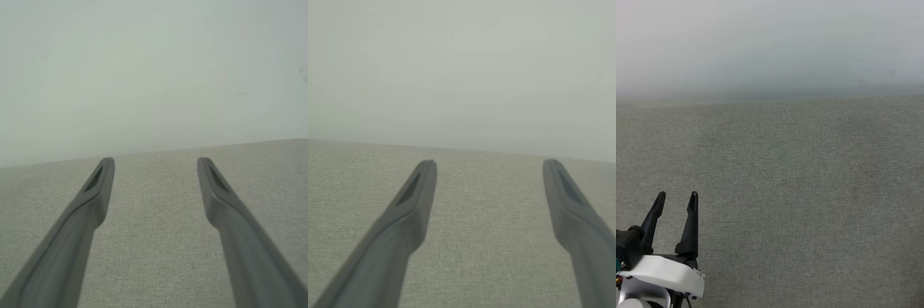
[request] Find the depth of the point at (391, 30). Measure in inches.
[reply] Approximately 21.5 in
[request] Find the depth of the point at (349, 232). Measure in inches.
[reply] Approximately 11.0 in
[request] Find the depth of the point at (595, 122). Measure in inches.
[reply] Approximately 26.0 in
